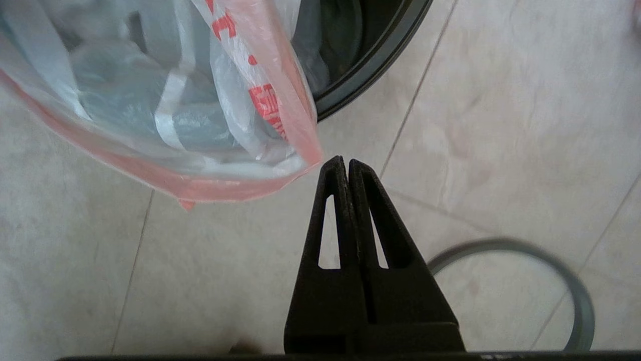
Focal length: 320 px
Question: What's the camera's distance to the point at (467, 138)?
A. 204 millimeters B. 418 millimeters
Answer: B

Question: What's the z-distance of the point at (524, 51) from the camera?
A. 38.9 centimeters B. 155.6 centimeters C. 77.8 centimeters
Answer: A

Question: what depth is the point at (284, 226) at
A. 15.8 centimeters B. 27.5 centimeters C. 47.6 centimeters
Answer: C

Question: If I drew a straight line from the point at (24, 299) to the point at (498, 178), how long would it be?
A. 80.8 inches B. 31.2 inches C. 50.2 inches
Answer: B

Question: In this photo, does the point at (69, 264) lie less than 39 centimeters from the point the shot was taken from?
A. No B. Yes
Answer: A

